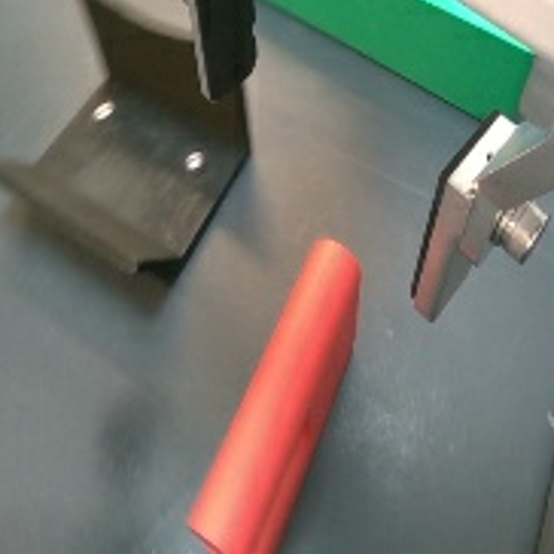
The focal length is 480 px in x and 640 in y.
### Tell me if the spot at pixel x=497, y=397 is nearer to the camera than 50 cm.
yes

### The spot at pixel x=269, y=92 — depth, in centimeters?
It's about 33.4 cm away.

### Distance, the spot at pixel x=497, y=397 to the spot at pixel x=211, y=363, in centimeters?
That's roughly 14.6 cm.

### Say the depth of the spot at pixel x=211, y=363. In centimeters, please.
25.2 cm from the camera.

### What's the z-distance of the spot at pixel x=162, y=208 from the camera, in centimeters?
Around 28.9 cm.

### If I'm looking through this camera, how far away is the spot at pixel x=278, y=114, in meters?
0.324 m.

